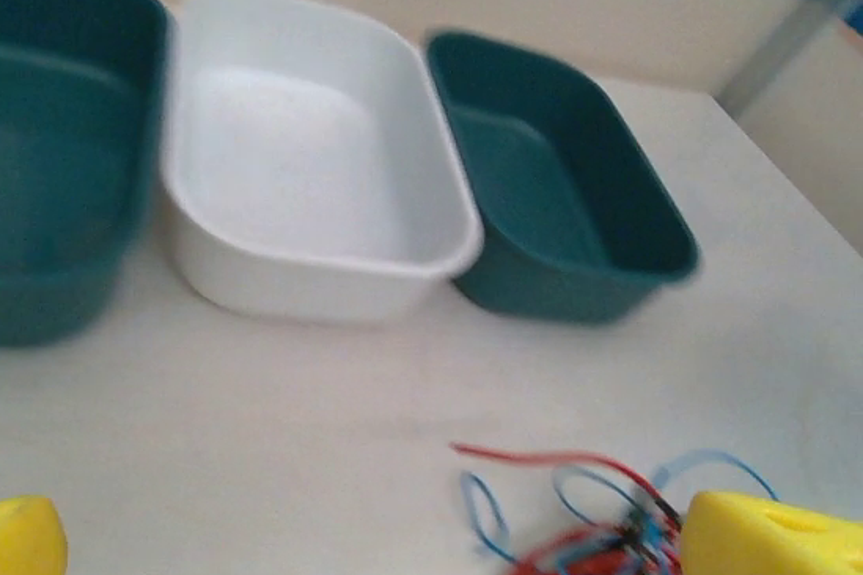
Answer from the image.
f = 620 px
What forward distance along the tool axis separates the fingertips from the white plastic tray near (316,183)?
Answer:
13.0 in
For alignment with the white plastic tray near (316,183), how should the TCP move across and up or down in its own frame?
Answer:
Left 1.3 in, down 1.5 in
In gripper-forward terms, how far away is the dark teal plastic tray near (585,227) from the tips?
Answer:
15.2 in
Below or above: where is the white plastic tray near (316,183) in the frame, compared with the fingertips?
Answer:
Above
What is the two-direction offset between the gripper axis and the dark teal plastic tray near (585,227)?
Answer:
Right 6.7 in, down 3.4 in
